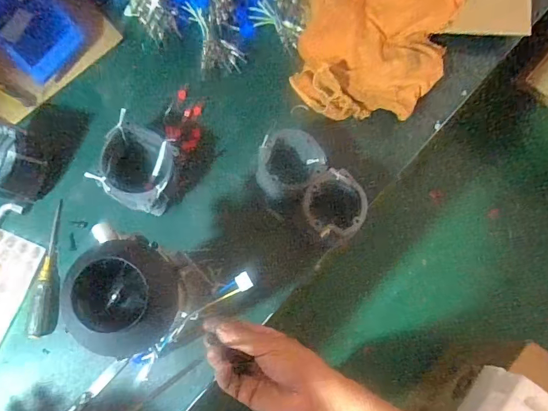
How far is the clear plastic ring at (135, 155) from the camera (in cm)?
67.9
